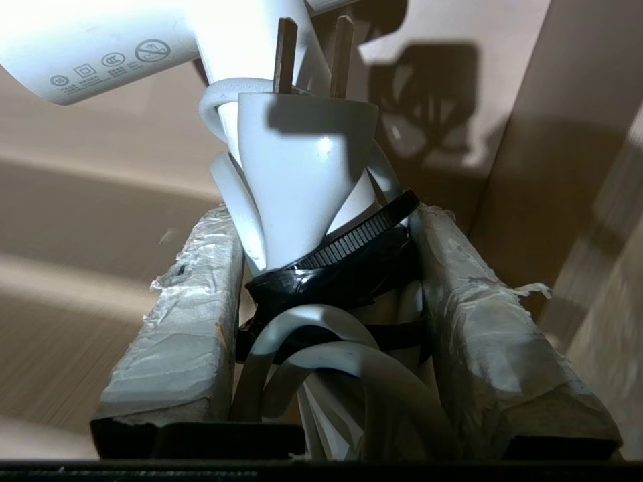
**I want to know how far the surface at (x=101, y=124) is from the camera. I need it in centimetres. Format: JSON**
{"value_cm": 27.9}

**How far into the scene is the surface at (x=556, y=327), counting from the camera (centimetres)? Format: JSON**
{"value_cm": 16.6}

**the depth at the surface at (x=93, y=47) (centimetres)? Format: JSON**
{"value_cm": 12.9}

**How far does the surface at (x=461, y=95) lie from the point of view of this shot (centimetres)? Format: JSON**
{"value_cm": 24.9}

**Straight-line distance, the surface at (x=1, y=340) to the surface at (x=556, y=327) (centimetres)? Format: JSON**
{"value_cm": 23.8}

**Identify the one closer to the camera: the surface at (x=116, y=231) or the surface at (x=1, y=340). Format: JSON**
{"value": "surface at (x=1, y=340)"}

